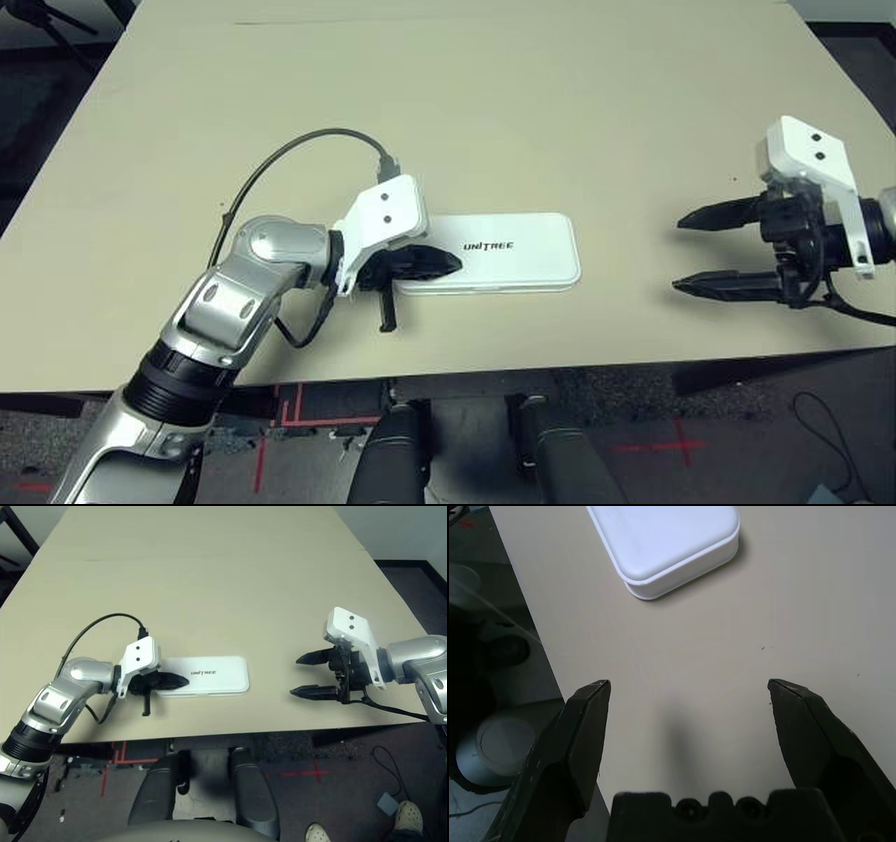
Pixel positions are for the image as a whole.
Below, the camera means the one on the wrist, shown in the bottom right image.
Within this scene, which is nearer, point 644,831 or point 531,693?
point 644,831

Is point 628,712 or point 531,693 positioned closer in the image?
point 628,712

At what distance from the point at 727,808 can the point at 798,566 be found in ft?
0.579

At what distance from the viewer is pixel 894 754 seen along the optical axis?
0.502ft

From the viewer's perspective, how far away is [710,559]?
0.190 metres

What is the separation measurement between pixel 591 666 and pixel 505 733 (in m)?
0.206

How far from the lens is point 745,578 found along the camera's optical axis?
18.9cm

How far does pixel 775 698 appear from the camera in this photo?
11.7 cm

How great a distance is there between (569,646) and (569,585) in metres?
0.048

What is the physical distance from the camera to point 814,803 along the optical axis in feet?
0.197

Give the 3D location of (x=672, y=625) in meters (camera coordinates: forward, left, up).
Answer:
(0.188, -0.003, 0.033)

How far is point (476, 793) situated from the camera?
13.31 inches

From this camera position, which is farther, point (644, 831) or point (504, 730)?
point (504, 730)

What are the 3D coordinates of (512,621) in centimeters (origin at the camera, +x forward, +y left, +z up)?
(43.0, 24.3, 8.2)

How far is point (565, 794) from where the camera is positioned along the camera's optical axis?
80 mm

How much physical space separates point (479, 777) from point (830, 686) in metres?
0.359

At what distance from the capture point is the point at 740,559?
19.4cm

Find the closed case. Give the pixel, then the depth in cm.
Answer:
(672, 537), 18.9 cm
